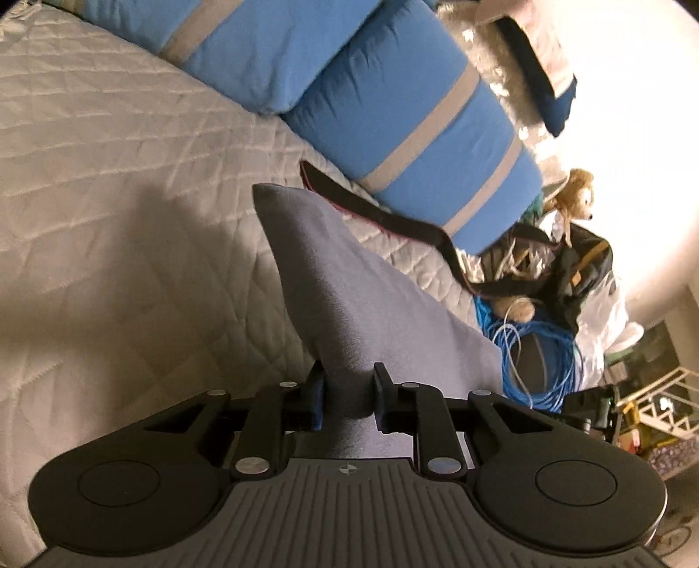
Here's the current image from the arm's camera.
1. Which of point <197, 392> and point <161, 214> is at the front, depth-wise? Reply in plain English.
Point <197, 392> is closer.
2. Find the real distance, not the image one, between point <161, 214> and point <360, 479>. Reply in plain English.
About 0.257 meters apart.
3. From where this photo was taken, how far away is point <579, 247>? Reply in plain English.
Point <579, 247> sits about 1.011 meters away.
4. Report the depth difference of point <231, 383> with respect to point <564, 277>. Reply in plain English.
About -0.524 meters.
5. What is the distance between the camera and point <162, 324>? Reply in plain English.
Estimated at 0.198 meters.
